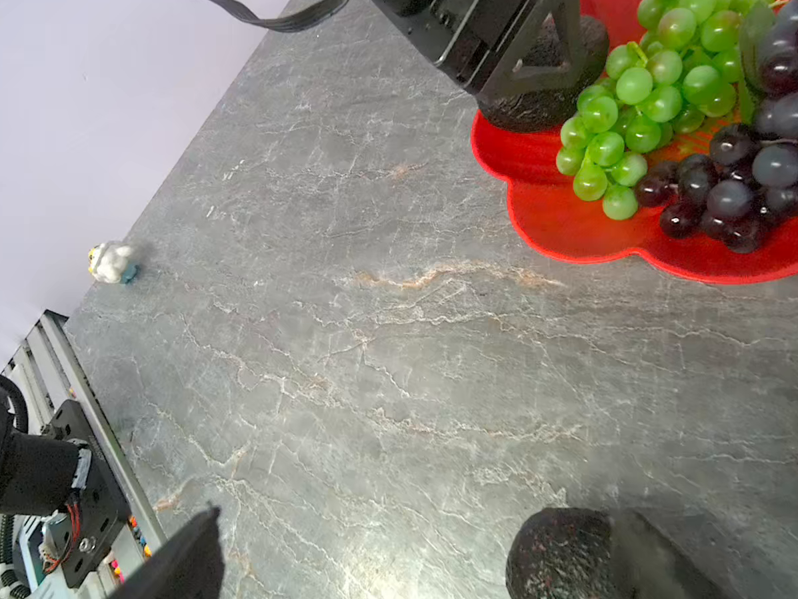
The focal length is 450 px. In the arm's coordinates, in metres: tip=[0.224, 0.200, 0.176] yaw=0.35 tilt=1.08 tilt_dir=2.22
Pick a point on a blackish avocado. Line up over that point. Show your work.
Blackish avocado: pixel (561, 586)
Where the gripper would land: (546, 550)
Error right in the picture ≈ 0.005 m
Error up in the picture ≈ -0.012 m
Picture right, in the arm's axes = (cos(yaw), sin(yaw)) = (cos(0.35), sin(0.35)) = (0.939, 0.343)
Picture up, in the arm's axes = (-sin(yaw), cos(yaw)) = (-0.343, 0.939)
Move = error right × picture right + error up × picture up = 0.005 × (0.939, 0.343) + (-0.012) × (-0.343, 0.939) = (0.009, -0.010) m
Goal = tip + move = (0.224, 0.200) + (0.009, -0.010) = (0.233, 0.190) m
Distance to move = √(0.009² + (-0.010)²) = 0.013 m
Lined up before moving (within 0.02 m)? 0.013 < 0.02, so yes
